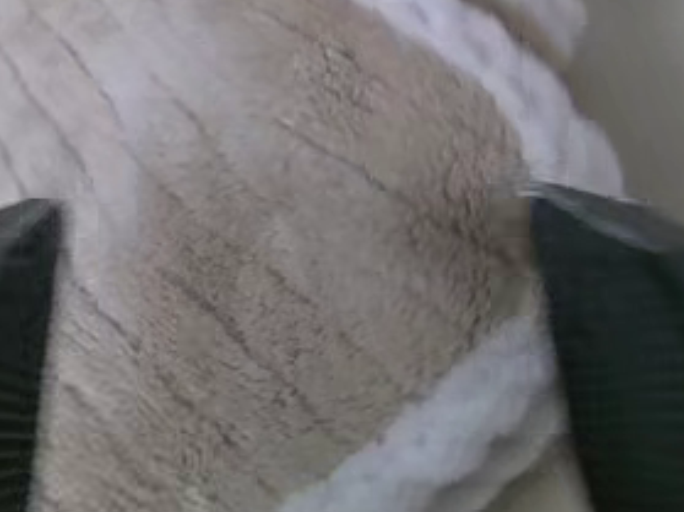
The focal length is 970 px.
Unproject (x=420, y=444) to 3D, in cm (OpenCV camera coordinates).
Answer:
(0.8, 2.1, 11.2)

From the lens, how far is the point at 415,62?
0.127 meters

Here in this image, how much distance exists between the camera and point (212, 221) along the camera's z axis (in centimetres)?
13.4

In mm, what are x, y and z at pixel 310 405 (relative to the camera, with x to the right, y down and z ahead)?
(-4, 18, 120)

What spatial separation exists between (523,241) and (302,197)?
3.0cm

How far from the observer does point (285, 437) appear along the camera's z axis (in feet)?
0.393

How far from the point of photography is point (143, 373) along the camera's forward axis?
131mm

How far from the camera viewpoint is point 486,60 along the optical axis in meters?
0.119

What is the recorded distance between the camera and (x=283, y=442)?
12.0 cm

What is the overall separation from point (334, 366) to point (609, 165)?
0.040 meters

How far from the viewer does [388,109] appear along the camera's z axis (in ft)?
0.420

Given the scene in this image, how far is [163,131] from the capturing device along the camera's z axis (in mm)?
146

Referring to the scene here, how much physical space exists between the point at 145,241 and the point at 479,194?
0.049 meters

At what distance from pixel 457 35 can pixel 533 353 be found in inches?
1.57

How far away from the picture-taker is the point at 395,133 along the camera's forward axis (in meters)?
0.126

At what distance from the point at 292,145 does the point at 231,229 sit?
0.014 meters

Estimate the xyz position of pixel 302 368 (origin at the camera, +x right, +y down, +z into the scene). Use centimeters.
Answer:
(-0.5, 1.4, 12.1)
